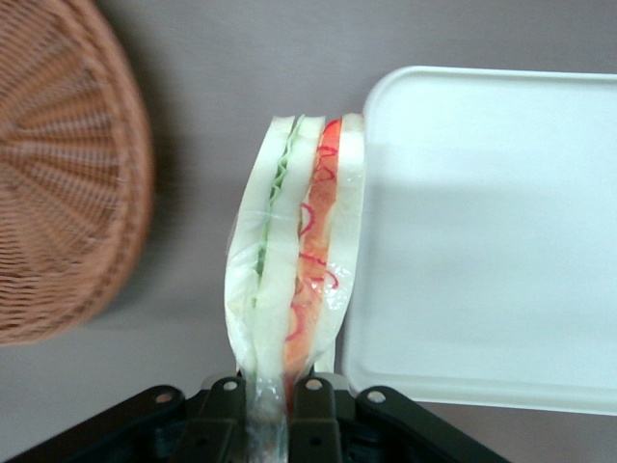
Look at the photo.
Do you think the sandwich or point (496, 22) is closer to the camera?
sandwich

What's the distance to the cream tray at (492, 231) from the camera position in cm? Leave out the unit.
28.4

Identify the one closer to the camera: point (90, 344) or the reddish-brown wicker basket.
reddish-brown wicker basket

